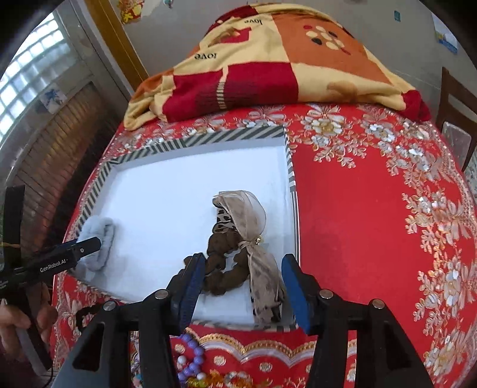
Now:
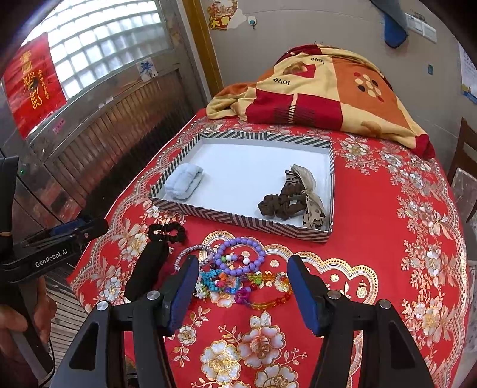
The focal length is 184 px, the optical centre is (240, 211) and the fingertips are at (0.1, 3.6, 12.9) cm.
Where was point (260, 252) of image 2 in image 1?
[195, 350]
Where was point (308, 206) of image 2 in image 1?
[253, 278]
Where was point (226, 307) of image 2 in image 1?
out of view
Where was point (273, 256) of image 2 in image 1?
[216, 351]
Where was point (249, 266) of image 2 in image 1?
[188, 366]
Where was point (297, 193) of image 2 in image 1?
[234, 248]
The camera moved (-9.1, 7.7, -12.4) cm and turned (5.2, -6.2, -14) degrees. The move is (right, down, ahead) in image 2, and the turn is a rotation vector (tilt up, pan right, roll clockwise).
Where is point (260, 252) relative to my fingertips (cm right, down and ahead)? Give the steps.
Match in image 1: (195, 350)
Lens distortion: too large to triangulate
Depth by eye ≈ 25.5 cm
Right of the camera = (x − centre x) × depth / focal length = (260 − 240) × 25.5 / 184 = 2.8 cm
Down from the camera = (y − centre y) × depth / focal length = (252 − 211) × 25.5 / 184 = 5.7 cm
Offset = (right, down, depth) − fingertips = (2.8, 5.7, 25.5) − (0.1, 3.6, 12.9) = (2.7, 2.1, 12.6) cm
Between the fingers? no
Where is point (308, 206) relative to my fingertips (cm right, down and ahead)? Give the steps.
Match in image 1: (253, 278)
Lens distortion: small
Without the rotation = (253, 278) rotated by (-5.2, 6.2, 14) degrees = (254, 302)
Disparity in y = 302 − 206 = 96 px
Pixels from centre = 302 − 211 = 91 px
Depth = (focal length × move down − pixels from centre × move ahead) / disparity = (184 × 7.7 − 91 × (-12.4)) / 96 = (1416.8 − (-1128.4)) / 96 = 2545.2 / 96 = 26.5 cm
Right of the camera ≈ 10.4 cm
Down from the camera ≈ -0.7 cm
Offset = (right, down, depth) − fingertips = (10.4, -0.7, 26.5) − (0.1, 3.6, 12.9) = (10.3, -4.3, 13.6) cm
Between the fingers? no
